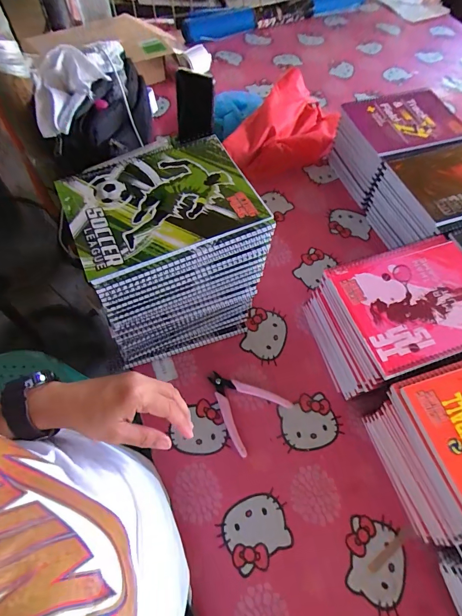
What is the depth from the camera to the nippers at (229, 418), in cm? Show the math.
Edges: (212, 371), (244, 458)
Actual size parallel to the image plane ≈ 13.3 cm
Apparent size = √((244 - 212)² + (458 - 371)²) = 93 px
Focal length ≈ 350 px
Distance from the camera = focal length × actual size / apparent size = 350 × 13.3 / 93 = 50.1 cm
